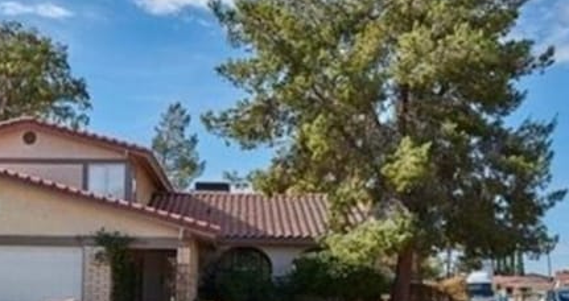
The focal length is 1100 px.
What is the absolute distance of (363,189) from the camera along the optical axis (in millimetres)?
29396

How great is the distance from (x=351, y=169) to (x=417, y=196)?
189 cm

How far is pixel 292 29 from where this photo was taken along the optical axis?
29.8 meters

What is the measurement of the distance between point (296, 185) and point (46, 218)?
8964 mm

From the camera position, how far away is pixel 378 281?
94.3ft

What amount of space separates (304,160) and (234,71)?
3.22 meters

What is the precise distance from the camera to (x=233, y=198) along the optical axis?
35.3 meters

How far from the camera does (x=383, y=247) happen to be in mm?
27446

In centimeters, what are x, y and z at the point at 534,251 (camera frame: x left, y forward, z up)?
(-690, 3140, -281)

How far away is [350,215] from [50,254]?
28.0 feet

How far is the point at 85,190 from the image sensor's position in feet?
94.9

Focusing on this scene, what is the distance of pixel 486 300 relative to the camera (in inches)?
2180

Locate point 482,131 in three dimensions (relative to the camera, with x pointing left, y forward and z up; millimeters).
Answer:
(-5413, 30904, 525)

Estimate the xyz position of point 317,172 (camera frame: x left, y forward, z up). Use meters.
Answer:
(-0.90, 30.63, -0.60)

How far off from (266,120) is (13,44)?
59.5 ft

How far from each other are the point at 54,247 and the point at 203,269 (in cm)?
506

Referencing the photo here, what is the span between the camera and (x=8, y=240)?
86.1 ft

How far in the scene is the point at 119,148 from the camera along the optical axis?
31.5m
